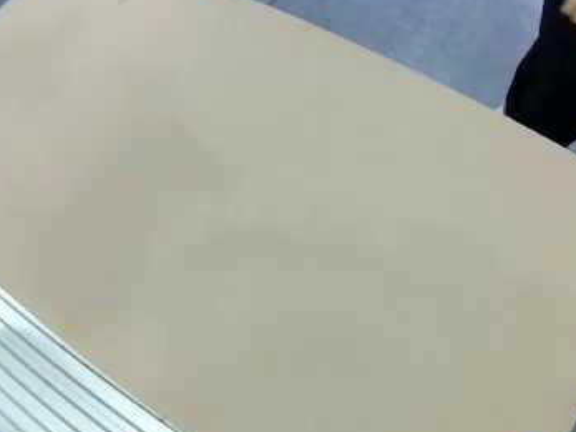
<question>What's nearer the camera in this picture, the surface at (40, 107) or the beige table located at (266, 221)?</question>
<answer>The beige table located at (266, 221)</answer>
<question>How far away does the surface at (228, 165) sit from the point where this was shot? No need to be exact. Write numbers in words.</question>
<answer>Eighty-three centimetres</answer>
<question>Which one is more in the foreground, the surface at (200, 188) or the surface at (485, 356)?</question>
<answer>The surface at (485, 356)</answer>
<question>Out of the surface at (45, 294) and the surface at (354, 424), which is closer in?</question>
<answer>The surface at (354, 424)</answer>
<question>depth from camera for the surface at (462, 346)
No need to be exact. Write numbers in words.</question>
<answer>Sixty-nine centimetres</answer>
